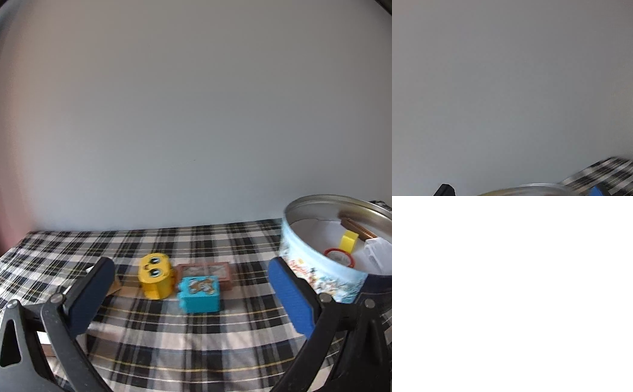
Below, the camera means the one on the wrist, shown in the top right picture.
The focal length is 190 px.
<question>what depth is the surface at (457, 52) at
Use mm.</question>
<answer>That's 407mm.</answer>
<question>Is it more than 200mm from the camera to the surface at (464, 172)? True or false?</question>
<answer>true</answer>
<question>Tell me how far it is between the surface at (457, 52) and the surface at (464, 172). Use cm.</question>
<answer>~26.9cm</answer>
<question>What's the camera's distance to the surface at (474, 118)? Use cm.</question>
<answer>It's 39.6cm away.</answer>
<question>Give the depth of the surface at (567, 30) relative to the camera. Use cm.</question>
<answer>Around 49.6cm.</answer>
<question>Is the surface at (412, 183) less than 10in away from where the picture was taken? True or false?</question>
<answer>false</answer>
